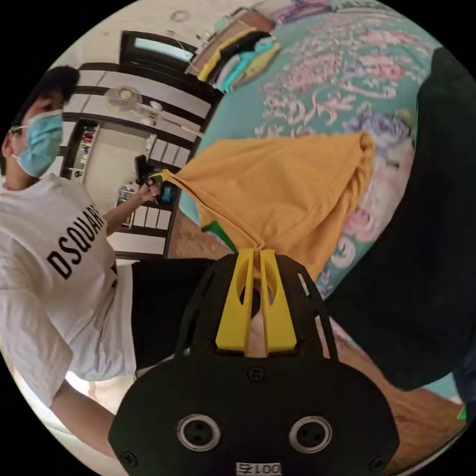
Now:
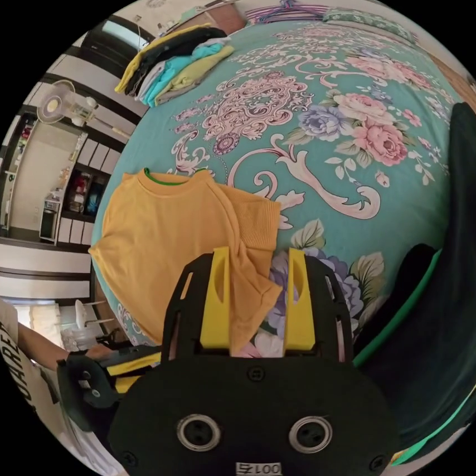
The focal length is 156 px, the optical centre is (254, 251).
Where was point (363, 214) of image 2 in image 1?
[388, 95]
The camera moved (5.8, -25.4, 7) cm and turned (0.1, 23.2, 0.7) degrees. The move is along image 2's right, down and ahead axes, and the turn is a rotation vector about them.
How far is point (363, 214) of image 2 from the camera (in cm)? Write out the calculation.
Match in image 1: (388, 95)
Lens distortion: too large to triangulate
Depth by eye ≈ 14.5 cm
